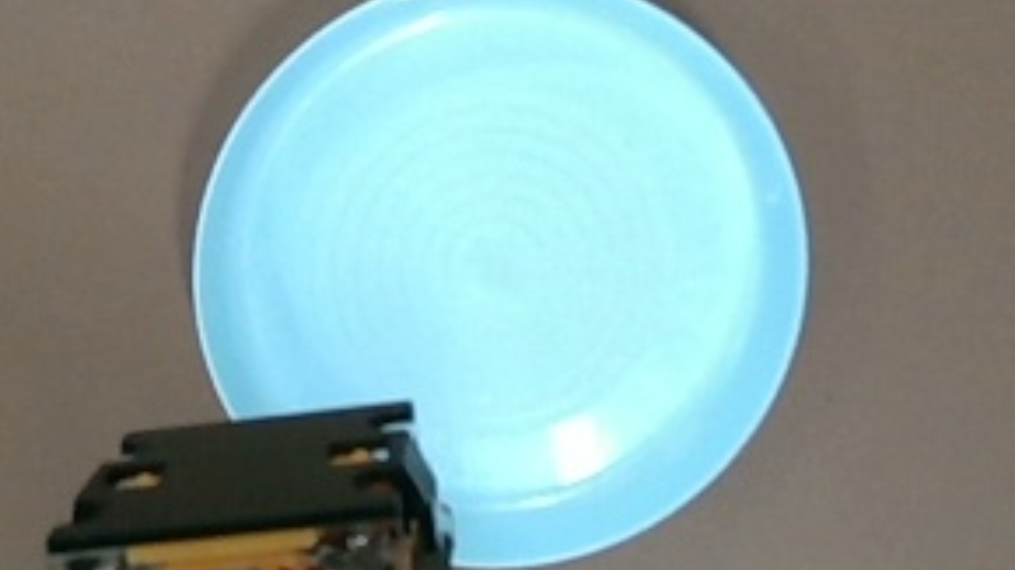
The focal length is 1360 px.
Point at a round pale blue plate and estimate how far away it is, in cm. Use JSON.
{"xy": [502, 204], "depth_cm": 42.2}
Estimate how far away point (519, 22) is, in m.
0.41
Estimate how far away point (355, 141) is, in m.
0.41
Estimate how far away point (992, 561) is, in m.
0.46
